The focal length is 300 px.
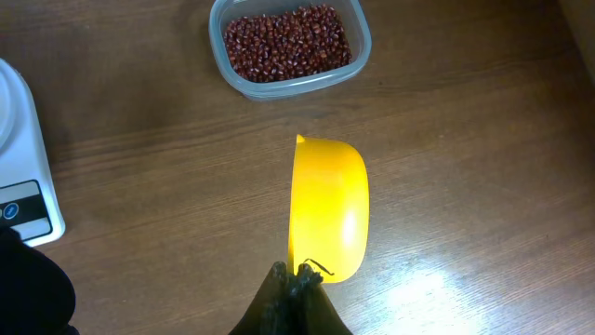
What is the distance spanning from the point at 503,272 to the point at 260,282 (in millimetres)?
303

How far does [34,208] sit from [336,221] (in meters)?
0.331

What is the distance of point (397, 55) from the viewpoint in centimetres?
40.6

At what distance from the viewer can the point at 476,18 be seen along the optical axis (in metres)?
0.439

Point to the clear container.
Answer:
(278, 91)

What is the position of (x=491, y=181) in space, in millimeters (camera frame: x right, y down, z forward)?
(259, 19, 394)

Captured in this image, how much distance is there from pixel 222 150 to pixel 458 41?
363 millimetres

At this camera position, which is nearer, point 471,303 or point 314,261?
point 314,261

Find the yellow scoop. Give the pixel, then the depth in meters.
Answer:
[327, 209], 0.096 meters

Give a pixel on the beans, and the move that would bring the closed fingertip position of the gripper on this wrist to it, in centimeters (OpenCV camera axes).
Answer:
(285, 42), offset (-1.0, -17.4, 24.2)

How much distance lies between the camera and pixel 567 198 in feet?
1.338

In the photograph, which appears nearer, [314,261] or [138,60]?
[314,261]

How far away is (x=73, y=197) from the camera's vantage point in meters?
0.314

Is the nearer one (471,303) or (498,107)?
(471,303)

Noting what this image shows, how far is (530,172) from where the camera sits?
40.6cm

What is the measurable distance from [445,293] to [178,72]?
0.413 metres

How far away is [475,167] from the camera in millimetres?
394

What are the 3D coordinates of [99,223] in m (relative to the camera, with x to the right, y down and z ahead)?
(-0.204, 0.059, 0.314)

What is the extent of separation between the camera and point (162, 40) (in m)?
0.359

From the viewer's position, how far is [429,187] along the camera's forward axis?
37.9cm
